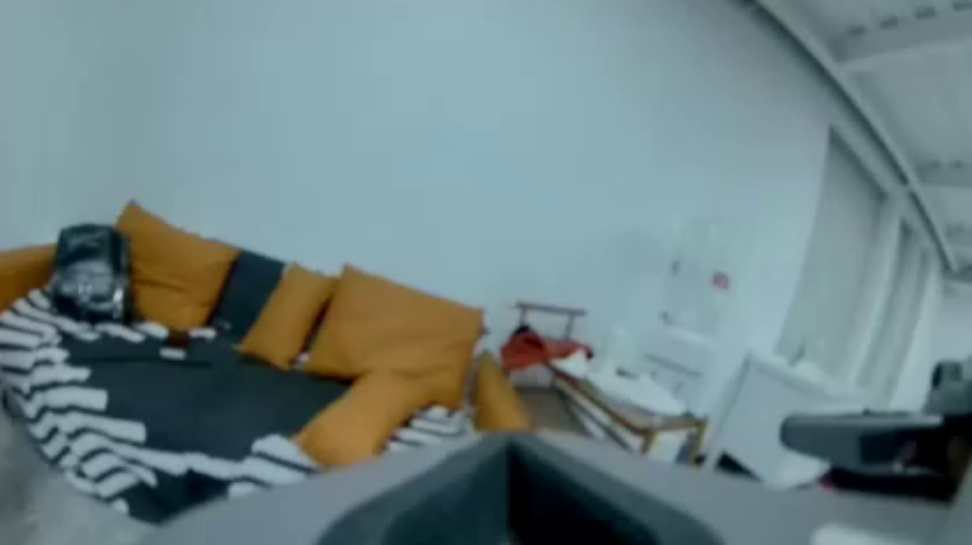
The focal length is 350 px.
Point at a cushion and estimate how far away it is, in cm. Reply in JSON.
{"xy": [379, 324], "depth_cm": 108.4}
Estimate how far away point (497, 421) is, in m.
0.88
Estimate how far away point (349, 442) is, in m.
0.66
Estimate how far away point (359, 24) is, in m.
1.11
